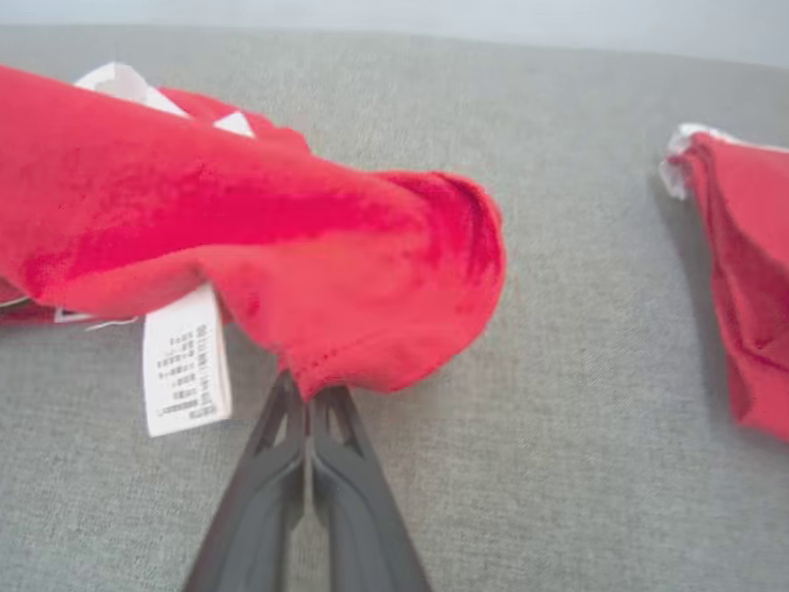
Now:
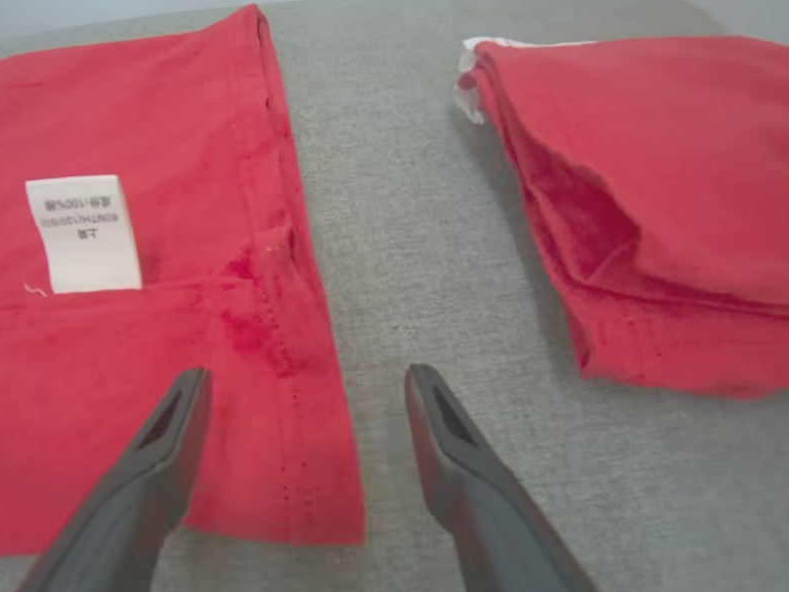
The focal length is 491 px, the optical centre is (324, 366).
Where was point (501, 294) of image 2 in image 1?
[674, 344]
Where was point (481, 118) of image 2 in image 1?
[682, 194]
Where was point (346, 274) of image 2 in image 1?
[548, 299]
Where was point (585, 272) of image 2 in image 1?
[758, 344]
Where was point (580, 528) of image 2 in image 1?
[706, 537]
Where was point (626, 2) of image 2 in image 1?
out of view
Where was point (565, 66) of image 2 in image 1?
[773, 171]
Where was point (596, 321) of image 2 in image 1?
[760, 384]
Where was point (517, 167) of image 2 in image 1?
[713, 245]
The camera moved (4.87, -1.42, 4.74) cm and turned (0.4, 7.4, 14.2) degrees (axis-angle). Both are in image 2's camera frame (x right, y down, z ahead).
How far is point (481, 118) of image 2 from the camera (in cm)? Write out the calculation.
Match in image 1: (682, 194)
Lens distortion: too large to triangulate
Depth ≈ 20.1 cm
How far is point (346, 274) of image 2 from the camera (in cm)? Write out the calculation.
Match in image 1: (548, 299)
Lens distortion: small
With the camera's turn undone = (548, 299) rotated by (-0.4, -7.4, -14.2) degrees = (454, 263)
Shift in x = 454 − 346 = 108 px
Pixels from centre = 454 − 324 = 130 px
Depth = (focal length × move right − pixels from centre × move ahead) / shift = (491 × 4.87 − 130 × 4.74) / 108 = (2391.17 − 616.2) / 108 = 1774.97 / 108 = 16.4 cm
